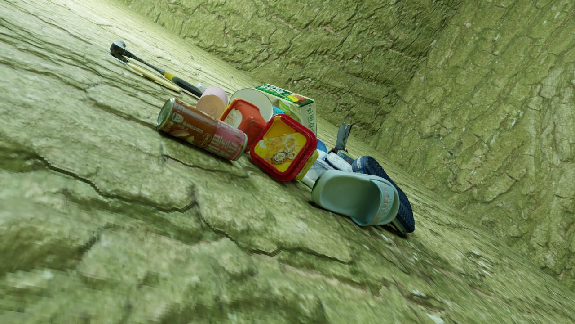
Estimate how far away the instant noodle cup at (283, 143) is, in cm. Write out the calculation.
Edge pixels: (301, 124), (266, 171)
Physical size across the view ≈ 12.1 cm
Apparent size = √((301 − 266)² + (171 − 124)²) = 59 px
Focal length ≈ 410 px
Distance = focal length × physical size / apparent size = 410 × 12.1 / 59 = 84.1 cm
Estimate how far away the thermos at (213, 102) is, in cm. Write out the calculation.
Edge pixels: (220, 88), (207, 114)
Physical size across the view ≈ 7.0 cm
Apparent size = √((220 − 207)² + (114 − 88)²) = 29 px
Distance = focal length × physical size / apparent size = 410 × 7.0 / 29 = 99.0 cm
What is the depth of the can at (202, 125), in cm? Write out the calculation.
Edge pixels: (160, 110), (245, 148)
Physical size across the view ≈ 15.8 cm
Apparent size = √((245 − 160)² + (148 − 110)²) = 93 px
Distance = focal length × physical size / apparent size = 410 × 15.8 / 93 = 69.7 cm
